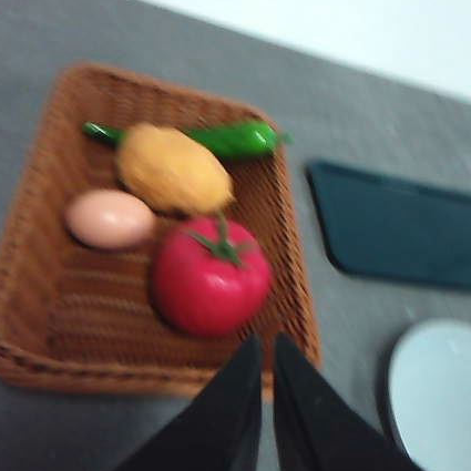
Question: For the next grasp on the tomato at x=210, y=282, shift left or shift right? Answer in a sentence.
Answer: The lateral correction needed for the tomato at x=210, y=282 is to the left.

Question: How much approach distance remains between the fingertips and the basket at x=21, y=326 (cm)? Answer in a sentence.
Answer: Counting only the direction the gripper points, the basket at x=21, y=326 is ahead of the jaw tips by 14.2 centimeters.

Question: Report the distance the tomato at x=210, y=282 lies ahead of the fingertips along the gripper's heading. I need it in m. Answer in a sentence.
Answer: The approach depth from the fingertips to the tomato at x=210, y=282 is about 0.171 meters.

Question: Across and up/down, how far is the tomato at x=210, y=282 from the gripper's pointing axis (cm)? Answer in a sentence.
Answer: Aligning the claw with the tomato at x=210, y=282 in the gripper's own frame takes 3.6 centimeters left and 6.8 centimeters down.

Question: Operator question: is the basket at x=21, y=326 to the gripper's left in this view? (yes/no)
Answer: Yes.

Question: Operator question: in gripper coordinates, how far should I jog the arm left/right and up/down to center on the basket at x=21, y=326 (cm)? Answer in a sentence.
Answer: In the end effector's frame, pointing the fingers straight at the basket at x=21, y=326 calls for a shift of 13.9 centimeters left and 8.1 centimeters down.

